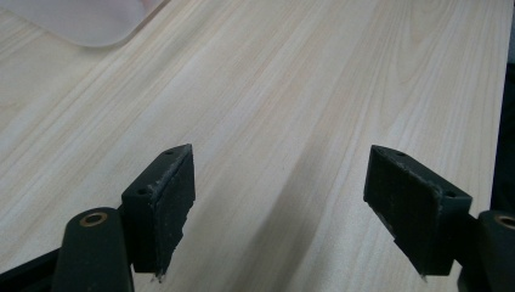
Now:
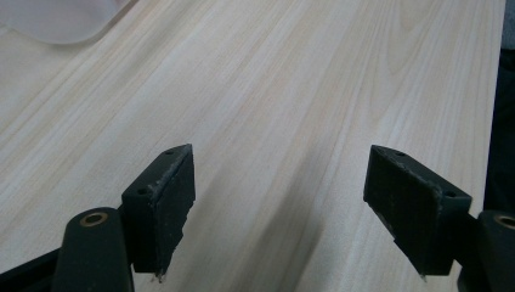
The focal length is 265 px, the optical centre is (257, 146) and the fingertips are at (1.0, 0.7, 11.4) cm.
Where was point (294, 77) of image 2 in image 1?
[308, 83]
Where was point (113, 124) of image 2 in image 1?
[138, 123]
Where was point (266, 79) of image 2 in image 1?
[282, 85]
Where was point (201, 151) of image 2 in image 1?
[220, 151]
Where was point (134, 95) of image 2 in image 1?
[157, 96]
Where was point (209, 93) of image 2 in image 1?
[228, 96]
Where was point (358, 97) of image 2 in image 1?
[369, 105]
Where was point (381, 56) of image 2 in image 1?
[392, 66]
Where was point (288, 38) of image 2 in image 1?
[303, 47]
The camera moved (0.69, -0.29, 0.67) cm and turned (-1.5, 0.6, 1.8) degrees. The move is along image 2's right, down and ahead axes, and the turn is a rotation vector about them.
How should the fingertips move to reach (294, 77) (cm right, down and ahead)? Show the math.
Same point in image 1: (308, 83)
Lens distortion: small
Corrected for the turn = (308, 83) rotated by (1.5, -0.6, -1.8) degrees = (303, 74)
Shift in x = 303 - 294 = 9 px, too small to triangulate
Estimated depth: about 15.5 cm
Right of the camera = (x - centre x) * depth / focal length = (294 - 257) * 15.5 / 265 = 2.2 cm
Down from the camera = (y - centre y) * depth / focal length = (77 - 146) * 15.5 / 265 = -4.0 cm
From the fingertips = (right, down, depth) - fingertips = (2.2, -4.0, 15.5) - (1.0, 0.7, 11.4) = (1.2, -4.7, 4.1) cm
If I closed now, would that point be between the fingertips? no
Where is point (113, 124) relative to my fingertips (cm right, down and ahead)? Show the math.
Same point in image 1: (138, 123)
Lens distortion: small
Corrected for the turn = (138, 123) rotated by (1.5, -0.6, -1.8) degrees = (134, 120)
Shift in x = 134 - 113 = 21 px
Pixels from centre = 134 - 257 = -123 px
Depth = (focal length * move right - pixels from centre * move ahead) / shift = (265 * 0.69 - (-123) * 0.67) / 21 = (182.85 - (-82.41)) / 21 = 265.26 / 21 = 12.6 cm
Right of the camera = (x - centre x) * depth / focal length = (113 - 257) * 12.6 / 265 = -6.8 cm
Down from the camera = (y - centre y) * depth / focal length = (124 - 146) * 12.6 / 265 = -1.0 cm
From the fingertips = (right, down, depth) - fingertips = (-6.8, -1.0, 12.6) - (1.0, 0.7, 11.4) = (-7.8, -1.7, 1.2) cm
If I closed now, would that point be between the fingertips? no
